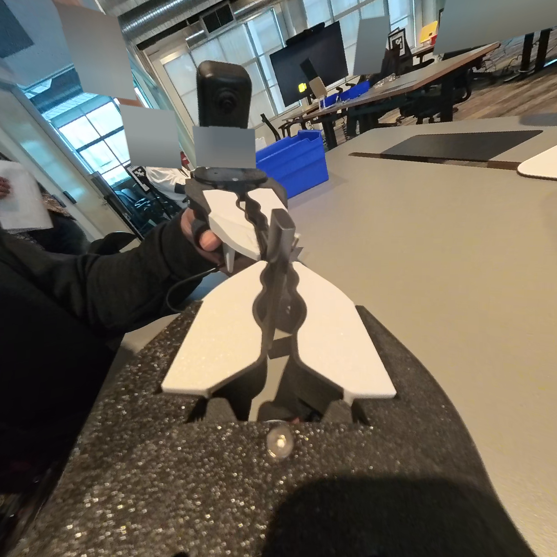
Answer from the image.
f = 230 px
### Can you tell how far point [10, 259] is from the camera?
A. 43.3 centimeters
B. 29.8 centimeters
B.

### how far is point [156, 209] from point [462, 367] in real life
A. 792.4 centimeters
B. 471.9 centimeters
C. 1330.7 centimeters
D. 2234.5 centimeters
B.

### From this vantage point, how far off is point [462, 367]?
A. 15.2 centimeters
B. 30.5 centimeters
A.

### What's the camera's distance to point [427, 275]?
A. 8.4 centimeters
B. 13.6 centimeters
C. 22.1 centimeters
C.

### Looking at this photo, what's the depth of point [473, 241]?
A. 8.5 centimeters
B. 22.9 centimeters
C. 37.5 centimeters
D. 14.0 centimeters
B.

